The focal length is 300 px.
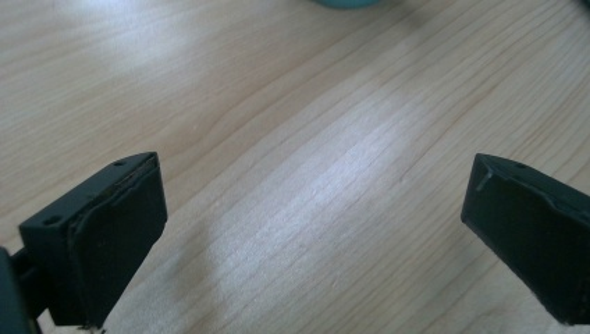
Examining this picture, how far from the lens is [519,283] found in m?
0.11

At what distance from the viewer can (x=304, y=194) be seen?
122 mm

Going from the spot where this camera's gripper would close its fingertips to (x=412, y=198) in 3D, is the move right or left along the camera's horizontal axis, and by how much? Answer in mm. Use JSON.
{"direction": "right", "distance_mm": 38}

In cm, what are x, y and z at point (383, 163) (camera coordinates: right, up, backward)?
(3.8, 0.2, -12.9)

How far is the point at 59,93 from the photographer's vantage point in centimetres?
14.4

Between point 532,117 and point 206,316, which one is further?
point 532,117

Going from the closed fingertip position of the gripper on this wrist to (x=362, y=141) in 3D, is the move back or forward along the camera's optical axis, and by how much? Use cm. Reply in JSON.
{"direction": "forward", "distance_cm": 2.3}

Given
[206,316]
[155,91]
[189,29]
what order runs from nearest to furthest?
[206,316], [155,91], [189,29]

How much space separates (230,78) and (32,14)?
12.7 cm

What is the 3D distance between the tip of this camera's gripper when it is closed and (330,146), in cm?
2.5

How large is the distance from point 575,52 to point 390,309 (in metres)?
0.17

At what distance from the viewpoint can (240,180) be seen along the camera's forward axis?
0.12 metres

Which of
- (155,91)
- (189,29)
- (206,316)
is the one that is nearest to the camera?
(206,316)

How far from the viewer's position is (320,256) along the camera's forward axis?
0.11 meters

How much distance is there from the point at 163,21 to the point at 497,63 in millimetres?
184

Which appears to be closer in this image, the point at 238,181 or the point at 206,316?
the point at 206,316

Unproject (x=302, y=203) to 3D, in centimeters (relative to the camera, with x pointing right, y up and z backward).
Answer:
(0.3, -1.5, -12.0)

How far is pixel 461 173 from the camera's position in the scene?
0.419ft

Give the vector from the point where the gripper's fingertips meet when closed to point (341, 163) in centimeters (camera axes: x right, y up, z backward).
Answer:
(1.0, 0.4, -1.8)

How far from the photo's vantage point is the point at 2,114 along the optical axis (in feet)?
0.45

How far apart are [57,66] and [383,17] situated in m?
0.18

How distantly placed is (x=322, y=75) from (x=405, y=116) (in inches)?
1.79

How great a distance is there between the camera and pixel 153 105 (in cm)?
14.2

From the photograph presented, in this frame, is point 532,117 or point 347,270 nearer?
point 347,270

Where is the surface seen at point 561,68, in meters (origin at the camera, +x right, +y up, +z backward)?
(0.140, 0.052, -0.157)

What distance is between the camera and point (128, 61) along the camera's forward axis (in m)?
0.15

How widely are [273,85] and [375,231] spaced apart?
0.08 meters
